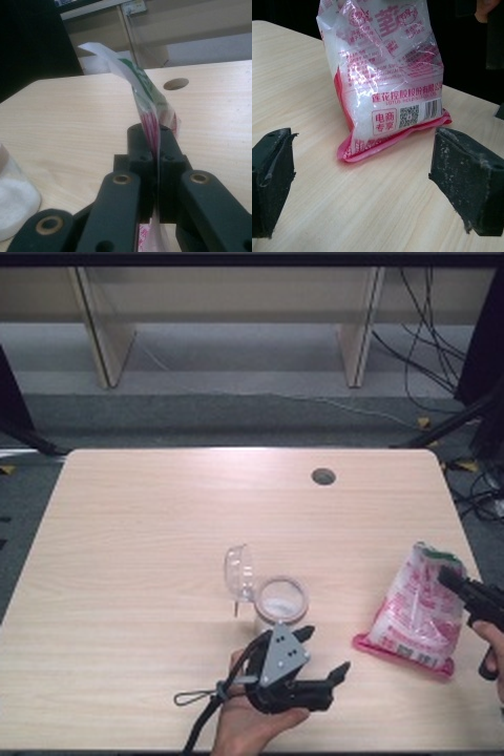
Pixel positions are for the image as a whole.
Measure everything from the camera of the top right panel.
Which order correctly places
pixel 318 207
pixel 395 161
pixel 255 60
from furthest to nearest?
1. pixel 255 60
2. pixel 395 161
3. pixel 318 207

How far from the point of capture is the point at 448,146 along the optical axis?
0.094 metres

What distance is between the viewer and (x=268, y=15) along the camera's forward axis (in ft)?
3.809

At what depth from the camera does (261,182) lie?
6.4 cm

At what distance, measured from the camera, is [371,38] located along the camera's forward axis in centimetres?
23.8

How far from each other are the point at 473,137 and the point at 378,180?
13.9 cm

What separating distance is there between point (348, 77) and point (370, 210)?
129mm

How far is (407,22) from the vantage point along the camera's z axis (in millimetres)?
254

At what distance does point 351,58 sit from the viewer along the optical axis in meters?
0.234

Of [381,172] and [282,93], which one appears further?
[282,93]

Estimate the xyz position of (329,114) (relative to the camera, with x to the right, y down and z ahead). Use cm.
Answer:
(-6.0, -1.5, 27.2)

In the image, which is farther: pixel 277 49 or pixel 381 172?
pixel 277 49

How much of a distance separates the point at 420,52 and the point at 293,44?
283 mm

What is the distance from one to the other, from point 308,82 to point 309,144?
13.1cm

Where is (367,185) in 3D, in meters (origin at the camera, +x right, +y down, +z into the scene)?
(-0.009, 0.052, 0.200)

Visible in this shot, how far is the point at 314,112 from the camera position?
10.57 inches

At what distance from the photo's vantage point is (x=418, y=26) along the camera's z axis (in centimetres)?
25.8

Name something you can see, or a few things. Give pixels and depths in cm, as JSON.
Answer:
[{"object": "bag", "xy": [384, 67], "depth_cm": 24.4}]
